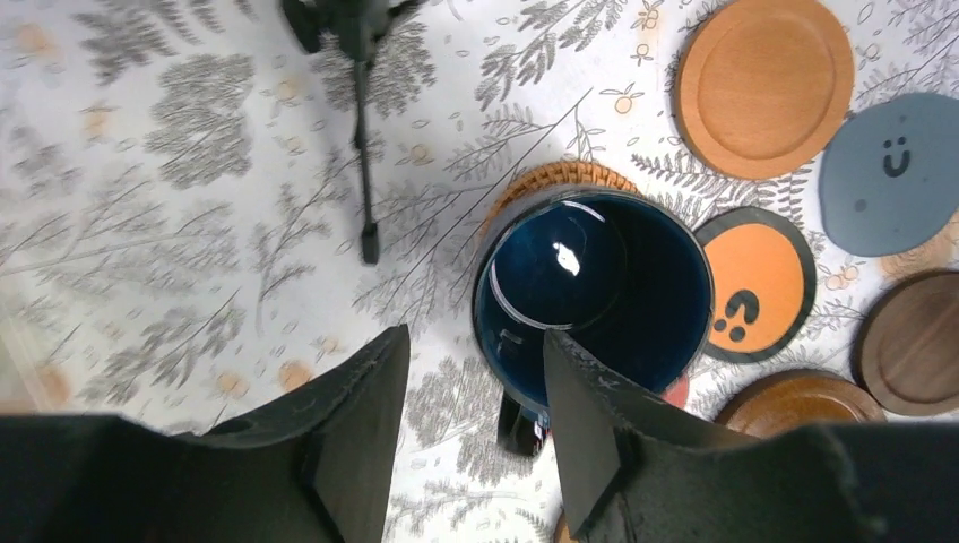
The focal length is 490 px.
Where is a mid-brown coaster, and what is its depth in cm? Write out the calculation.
Pixel: (794, 398)
Endpoints: (720, 412), (864, 391)
Size in pixels = √((864 - 720)² + (412 - 391)²) = 146 px
Actual size ≈ 8.3 cm
Depth = focal length × actual size / size in pixels = 490 × 8.3 / 146 = 27.9 cm
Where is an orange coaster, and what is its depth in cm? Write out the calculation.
Pixel: (767, 70)
Endpoints: (679, 89), (852, 89)
Size in pixels = 852 - 679 = 173 px
Actual size ≈ 8.9 cm
Depth = focal length × actual size / size in pixels = 490 × 8.9 / 173 = 25.2 cm
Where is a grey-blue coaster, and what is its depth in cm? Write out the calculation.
Pixel: (890, 161)
Endpoints: (889, 102), (889, 253)
Size in pixels = 253 - 102 = 151 px
Actual size ≈ 8.2 cm
Depth = focal length × actual size / size in pixels = 490 × 8.2 / 151 = 26.6 cm
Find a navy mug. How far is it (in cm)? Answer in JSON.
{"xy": [594, 266], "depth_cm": 25.1}
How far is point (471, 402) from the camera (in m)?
0.285
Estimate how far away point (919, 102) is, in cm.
25.2
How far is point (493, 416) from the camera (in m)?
0.288
